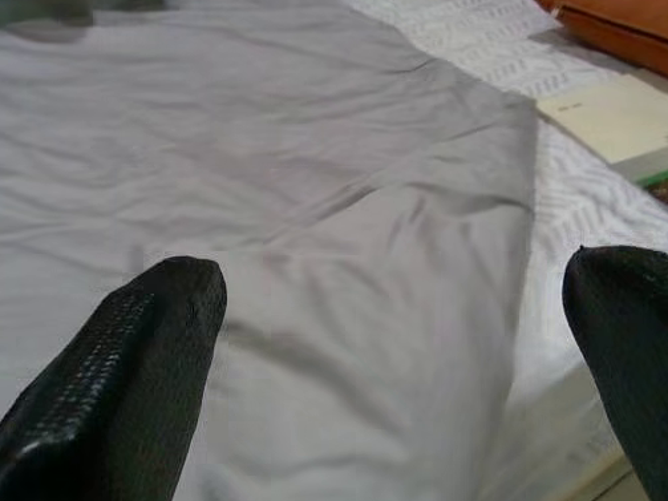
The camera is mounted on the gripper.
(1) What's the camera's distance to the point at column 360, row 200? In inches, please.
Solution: 18 inches
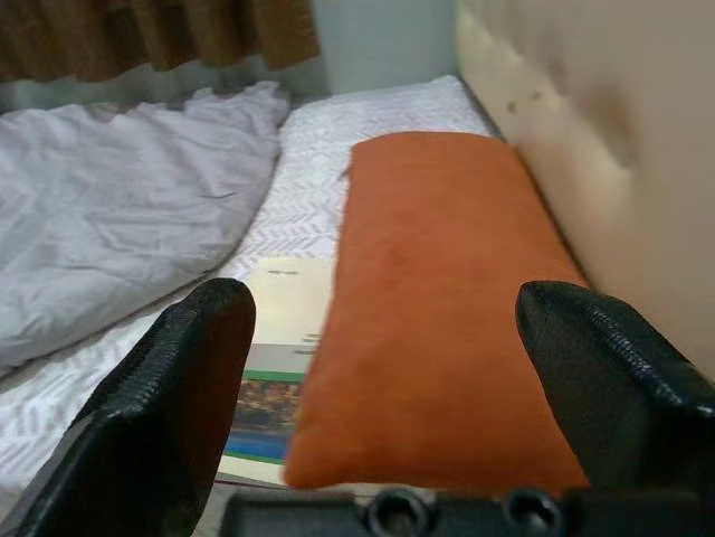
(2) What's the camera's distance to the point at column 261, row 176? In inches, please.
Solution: 30 inches
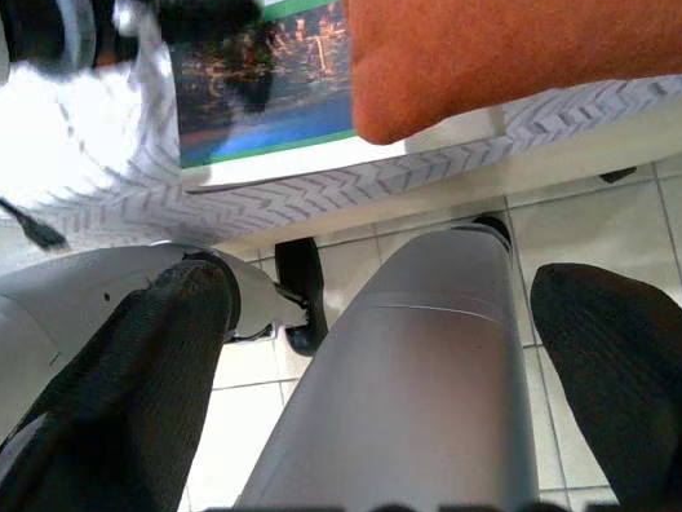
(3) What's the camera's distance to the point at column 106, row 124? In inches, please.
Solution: 13 inches
